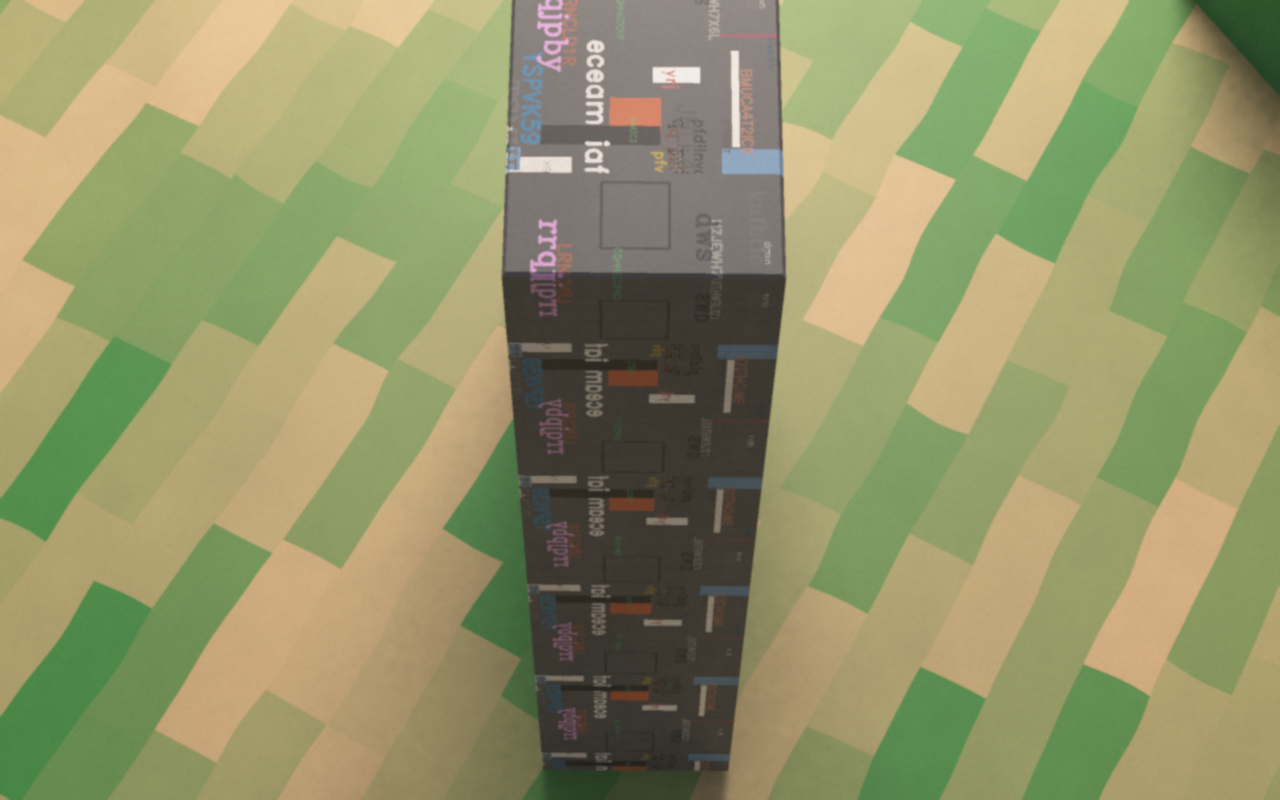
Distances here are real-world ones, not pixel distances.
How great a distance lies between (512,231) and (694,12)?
0.06m

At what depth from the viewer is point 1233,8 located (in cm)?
84.6

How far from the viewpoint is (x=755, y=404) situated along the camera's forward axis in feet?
1.72

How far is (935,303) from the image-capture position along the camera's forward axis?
31.79 inches

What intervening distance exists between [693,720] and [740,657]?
0.05m

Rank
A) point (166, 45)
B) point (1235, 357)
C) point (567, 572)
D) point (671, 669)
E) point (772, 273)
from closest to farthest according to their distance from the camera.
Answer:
point (772, 273) → point (567, 572) → point (671, 669) → point (1235, 357) → point (166, 45)

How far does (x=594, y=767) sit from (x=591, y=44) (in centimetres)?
29.1

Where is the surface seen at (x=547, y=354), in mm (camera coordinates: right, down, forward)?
(-19, -9, 504)

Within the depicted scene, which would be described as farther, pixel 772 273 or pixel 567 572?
pixel 567 572

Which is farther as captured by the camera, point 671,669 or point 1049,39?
point 1049,39

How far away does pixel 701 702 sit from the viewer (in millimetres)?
680

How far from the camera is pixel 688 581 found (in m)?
0.61

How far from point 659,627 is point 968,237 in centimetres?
24.2

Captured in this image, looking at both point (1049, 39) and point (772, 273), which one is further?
point (1049, 39)

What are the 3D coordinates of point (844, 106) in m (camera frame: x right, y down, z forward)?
(0.071, -0.101, 0.844)

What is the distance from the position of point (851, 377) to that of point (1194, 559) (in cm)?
12.3

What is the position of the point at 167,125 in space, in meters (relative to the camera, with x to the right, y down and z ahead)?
(-0.162, -0.094, 0.838)

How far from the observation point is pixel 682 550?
23.22 inches

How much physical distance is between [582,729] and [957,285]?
21.1cm

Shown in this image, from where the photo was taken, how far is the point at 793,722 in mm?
739

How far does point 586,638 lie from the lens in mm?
640

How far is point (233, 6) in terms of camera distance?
862mm

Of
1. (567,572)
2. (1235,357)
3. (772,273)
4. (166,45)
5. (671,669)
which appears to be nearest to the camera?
(772,273)
